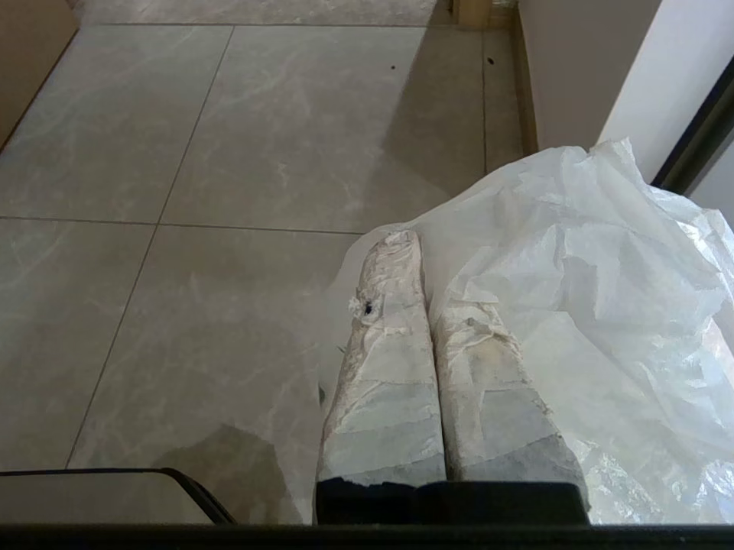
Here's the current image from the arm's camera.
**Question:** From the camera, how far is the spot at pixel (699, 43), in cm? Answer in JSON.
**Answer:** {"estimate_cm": 48.5}

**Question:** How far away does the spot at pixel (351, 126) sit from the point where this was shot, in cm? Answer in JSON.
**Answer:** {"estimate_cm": 103.2}

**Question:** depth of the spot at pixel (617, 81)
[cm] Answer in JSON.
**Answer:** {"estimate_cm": 54.6}

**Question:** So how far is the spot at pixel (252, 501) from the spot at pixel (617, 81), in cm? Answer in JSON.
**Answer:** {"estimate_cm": 70.2}

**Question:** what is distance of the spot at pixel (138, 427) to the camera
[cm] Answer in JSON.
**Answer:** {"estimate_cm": 74.2}

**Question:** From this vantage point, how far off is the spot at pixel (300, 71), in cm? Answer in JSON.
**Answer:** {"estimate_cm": 113.0}

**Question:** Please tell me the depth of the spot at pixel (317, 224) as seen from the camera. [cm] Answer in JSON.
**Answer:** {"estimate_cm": 90.9}

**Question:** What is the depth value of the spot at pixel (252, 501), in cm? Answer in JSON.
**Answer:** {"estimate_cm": 68.0}

